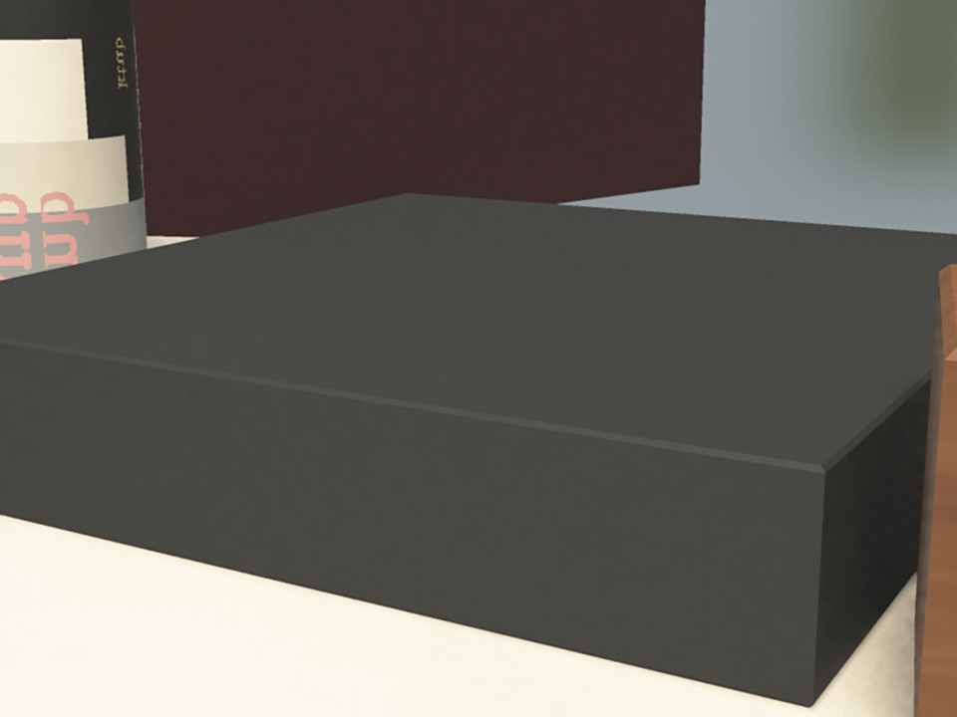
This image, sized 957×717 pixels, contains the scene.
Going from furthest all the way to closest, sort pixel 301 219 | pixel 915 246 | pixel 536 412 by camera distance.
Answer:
pixel 301 219 > pixel 915 246 > pixel 536 412

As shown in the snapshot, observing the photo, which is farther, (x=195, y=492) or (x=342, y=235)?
(x=342, y=235)

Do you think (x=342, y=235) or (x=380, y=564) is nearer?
(x=380, y=564)

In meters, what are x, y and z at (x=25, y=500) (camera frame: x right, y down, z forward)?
(-0.086, 0.027, 0.282)

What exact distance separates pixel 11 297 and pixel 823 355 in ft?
0.554

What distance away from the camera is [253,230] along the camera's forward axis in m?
0.400

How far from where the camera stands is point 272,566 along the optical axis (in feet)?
0.831

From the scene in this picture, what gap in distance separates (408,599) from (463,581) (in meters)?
0.012

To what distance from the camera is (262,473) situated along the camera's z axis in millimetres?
250

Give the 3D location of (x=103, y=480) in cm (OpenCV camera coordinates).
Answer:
(-6.8, 2.2, 27.0)

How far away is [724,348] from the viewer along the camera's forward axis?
0.266 metres

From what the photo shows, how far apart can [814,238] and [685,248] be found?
0.126 ft

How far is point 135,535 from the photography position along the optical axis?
10.57 inches

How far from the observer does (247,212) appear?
4.616 meters

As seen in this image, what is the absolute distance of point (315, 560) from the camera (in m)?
0.248

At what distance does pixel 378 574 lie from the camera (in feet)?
0.793

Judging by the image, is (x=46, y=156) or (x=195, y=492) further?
(x=46, y=156)

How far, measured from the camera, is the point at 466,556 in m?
0.232

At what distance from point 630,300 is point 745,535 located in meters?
0.107

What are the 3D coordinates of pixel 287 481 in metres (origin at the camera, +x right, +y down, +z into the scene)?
(-0.032, 0.021, 0.247)

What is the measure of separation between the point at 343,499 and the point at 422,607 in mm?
22

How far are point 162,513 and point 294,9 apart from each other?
450.5 cm

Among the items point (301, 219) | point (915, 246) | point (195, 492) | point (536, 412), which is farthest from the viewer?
point (301, 219)
